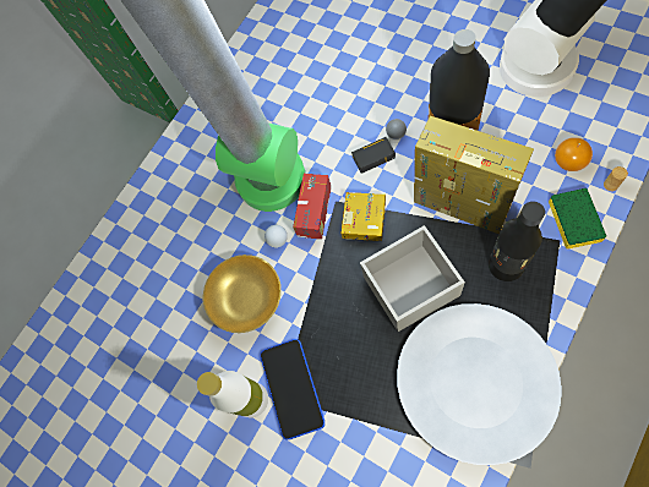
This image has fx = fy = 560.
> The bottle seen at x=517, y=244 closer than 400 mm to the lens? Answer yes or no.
No
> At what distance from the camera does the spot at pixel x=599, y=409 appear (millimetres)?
1516 mm
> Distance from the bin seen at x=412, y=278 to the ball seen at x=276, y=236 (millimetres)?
255 mm
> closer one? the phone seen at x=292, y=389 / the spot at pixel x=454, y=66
The spot at pixel x=454, y=66
